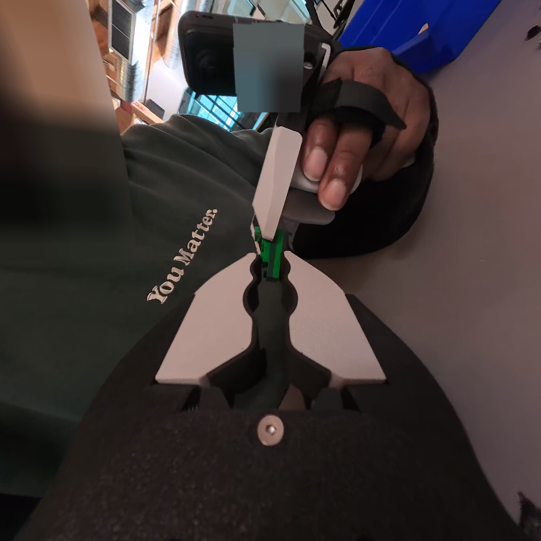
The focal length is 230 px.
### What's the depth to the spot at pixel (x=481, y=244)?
15.4 centimetres

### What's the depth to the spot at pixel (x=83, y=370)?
17.2 centimetres

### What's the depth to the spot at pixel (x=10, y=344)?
16.3 centimetres

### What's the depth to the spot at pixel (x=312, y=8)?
315.9 centimetres

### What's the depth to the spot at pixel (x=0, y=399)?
15.2 centimetres

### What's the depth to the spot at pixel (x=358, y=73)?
12.8 centimetres

